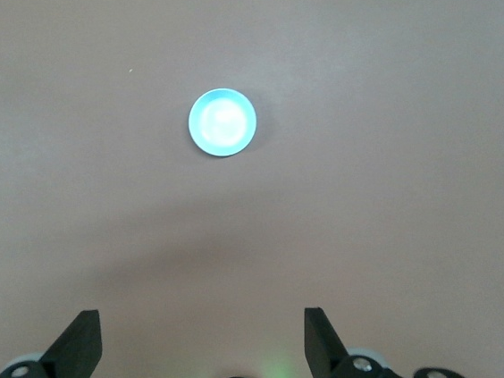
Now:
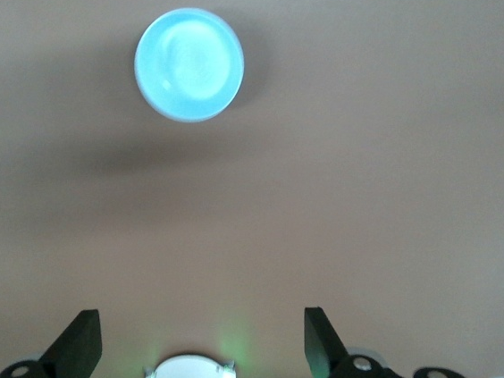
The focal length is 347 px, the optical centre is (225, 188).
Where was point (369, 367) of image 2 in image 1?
on the gripper
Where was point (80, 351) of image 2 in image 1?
on the gripper
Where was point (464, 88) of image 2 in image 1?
[409, 121]
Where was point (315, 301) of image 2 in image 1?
[341, 312]
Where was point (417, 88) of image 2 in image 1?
[376, 123]
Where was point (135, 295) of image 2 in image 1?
[187, 316]
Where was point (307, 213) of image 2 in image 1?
[318, 226]
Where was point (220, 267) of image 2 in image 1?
[255, 282]
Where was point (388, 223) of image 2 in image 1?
[384, 230]
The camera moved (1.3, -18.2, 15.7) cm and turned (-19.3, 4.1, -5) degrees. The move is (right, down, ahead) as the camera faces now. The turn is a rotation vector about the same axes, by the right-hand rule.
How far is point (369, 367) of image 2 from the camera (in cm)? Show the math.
In image 1: it moves with the camera, so can't triangulate
Estimated depth ≈ 10.1 cm
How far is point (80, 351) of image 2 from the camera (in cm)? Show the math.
In image 1: it moves with the camera, so can't triangulate
Estimated depth ≈ 12.9 cm
